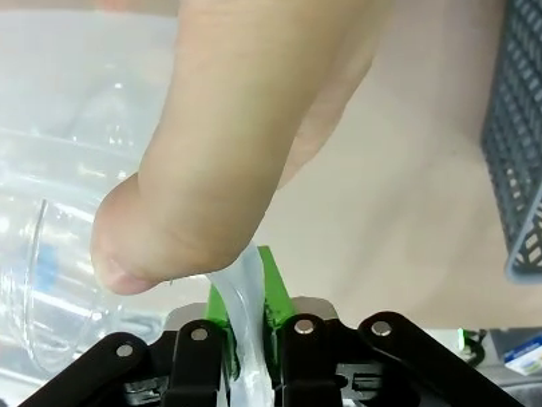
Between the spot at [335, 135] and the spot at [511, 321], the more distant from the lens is the spot at [511, 321].
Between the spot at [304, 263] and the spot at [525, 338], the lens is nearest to the spot at [304, 263].
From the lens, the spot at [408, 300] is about 54.3 cm away.
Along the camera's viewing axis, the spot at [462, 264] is 48.9 cm out.
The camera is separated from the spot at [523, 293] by 53.2 cm.
